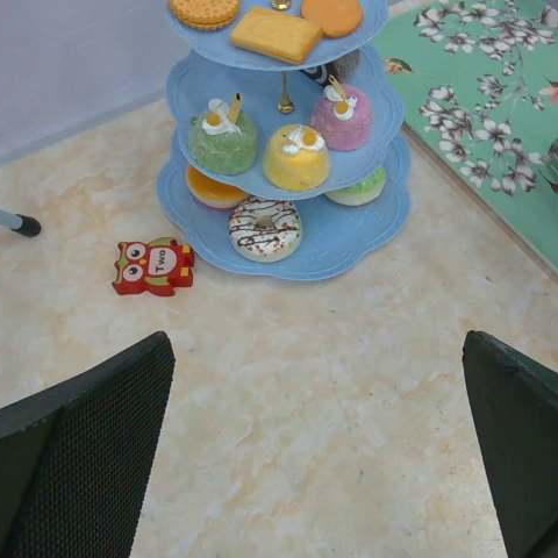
In the picture, is moving to the small red owl toy at (154,266) from the centre a move towards or away from the right edge? Away from.
Which vertical edge of the frame is the closest one to the small red owl toy at (154,266), left or right? Left.
With scissors working up from the picture's bottom, which of the small red owl toy at (154,266) or the top tier at (212,45) do they reach first? The small red owl toy.
